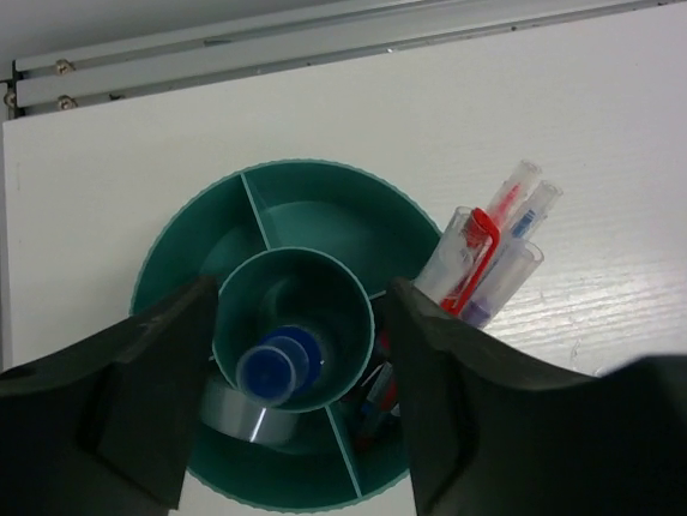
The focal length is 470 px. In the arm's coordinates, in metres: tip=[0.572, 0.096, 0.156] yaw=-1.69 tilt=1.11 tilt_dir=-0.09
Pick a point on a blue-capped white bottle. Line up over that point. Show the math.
Blue-capped white bottle: at (272, 366)
Where the gripper would land: (311, 301)
Gap right in the picture ≈ -0.006 m
Gap up in the picture ≈ -0.025 m
Picture right, in the arm's axes = (cos(yaw), sin(yaw)) = (cos(-1.69), sin(-1.69)) = (-0.119, -0.993)
Picture up, in the arm's axes = (-sin(yaw), cos(yaw)) = (0.993, -0.119)
Move = gap right × picture right + gap up × picture up = -0.006 × (-0.119, -0.993) + (-0.025) × (0.993, -0.119) = (-0.024, 0.009) m
Goal = tip + move = (0.572, 0.096) + (-0.024, 0.009) = (0.548, 0.105) m
Length of the move = √((-0.024)² + 0.009²) = 0.026 m
Lined up already (within 0.02 m)? 0.026 ≥ 0.02, so no
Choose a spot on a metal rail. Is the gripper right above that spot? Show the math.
Metal rail: at (326, 30)
Where the gripper would land: (311, 301)
Gap right in the picture ≈ 0.005 m
Gap up in the picture ≈ 0.206 m
Picture right, in the arm's axes = (cos(yaw), sin(yaw)) = (cos(-1.69), sin(-1.69)) = (-0.119, -0.993)
Picture up, in the arm's axes = (-sin(yaw), cos(yaw)) = (0.993, -0.119)
Move = gap right × picture right + gap up × picture up = 0.005 × (-0.119, -0.993) + 0.206 × (0.993, -0.119) = (0.204, -0.029) m
Goal = tip + move = (0.572, 0.096) + (0.204, -0.029) = (0.776, 0.067) m
Length of the move = √(0.204² + (-0.029)²) = 0.206 m
Lined up (within 0.02 m)? 0.206 ≥ 0.02, so no
